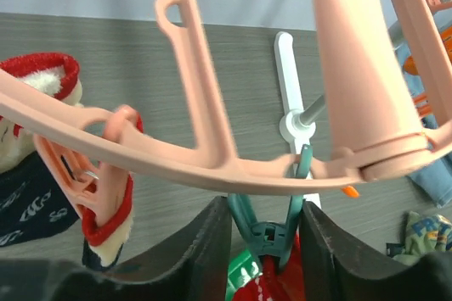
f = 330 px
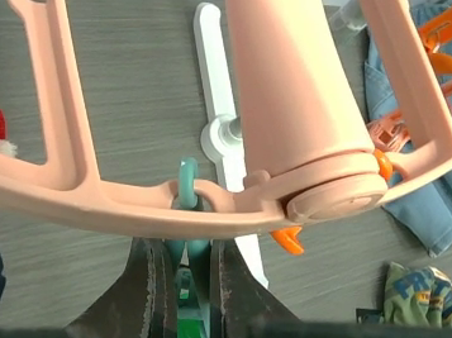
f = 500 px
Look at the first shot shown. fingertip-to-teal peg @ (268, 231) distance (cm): 1.3
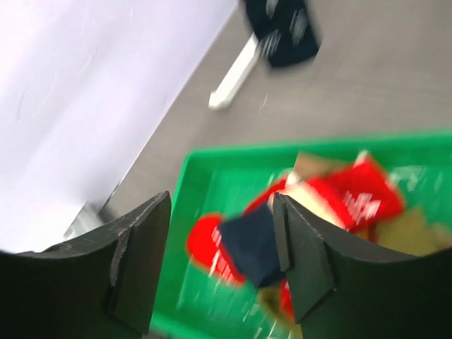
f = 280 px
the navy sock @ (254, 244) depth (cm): 27.2
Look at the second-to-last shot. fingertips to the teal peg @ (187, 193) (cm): 3.0
